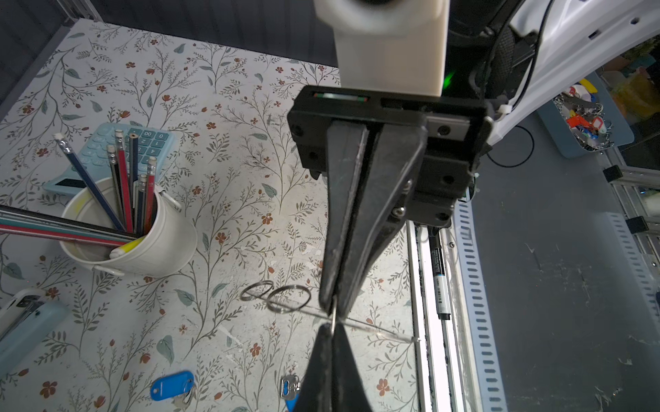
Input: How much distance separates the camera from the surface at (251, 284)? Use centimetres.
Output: around 35.0 cm
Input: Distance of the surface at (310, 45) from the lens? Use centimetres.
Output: around 56.3 cm
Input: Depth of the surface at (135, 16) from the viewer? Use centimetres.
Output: around 53.2 cm
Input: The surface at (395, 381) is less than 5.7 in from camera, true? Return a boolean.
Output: false
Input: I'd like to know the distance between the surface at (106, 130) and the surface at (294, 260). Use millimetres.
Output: around 378 mm
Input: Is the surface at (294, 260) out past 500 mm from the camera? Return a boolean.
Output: false
